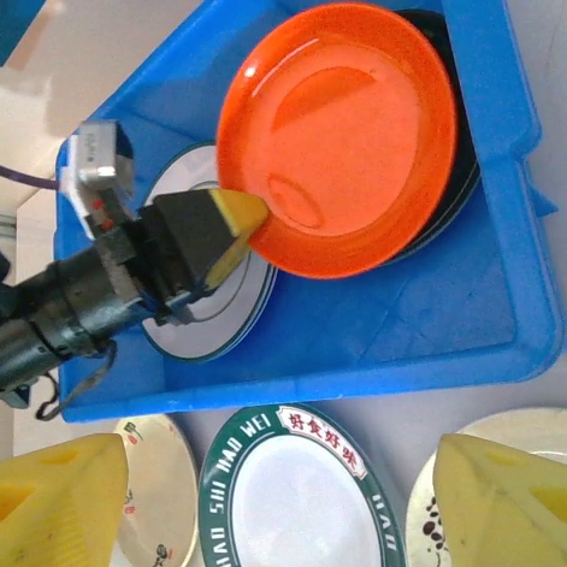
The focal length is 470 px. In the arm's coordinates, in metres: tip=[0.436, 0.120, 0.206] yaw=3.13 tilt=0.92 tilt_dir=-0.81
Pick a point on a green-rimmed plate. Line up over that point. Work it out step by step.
Green-rimmed plate: at (294, 505)
Spot straight below the gripper: (540, 398)
Gap right in the image ≈ -0.158 m
Gap up in the image ≈ -0.082 m
Image right, in the arm's axes = (cos(yaw), sin(yaw)) = (cos(3.13), sin(3.13)) = (-1.000, 0.012)
Image up, in the arm's axes = (-sin(yaw), cos(yaw)) = (-0.012, -1.000)
Move = gap right × image right + gap up × image up = -0.158 × (-1.000, 0.012) + (-0.082) × (-0.012, -1.000) = (0.159, 0.080) m
Target = tip + move = (0.436, 0.120) + (0.159, 0.080) = (0.595, 0.200) m
Distance to move = √(0.159² + 0.080²) = 0.178 m
Lined up already (within 0.02 m)? 0.178 ≥ 0.02, so no
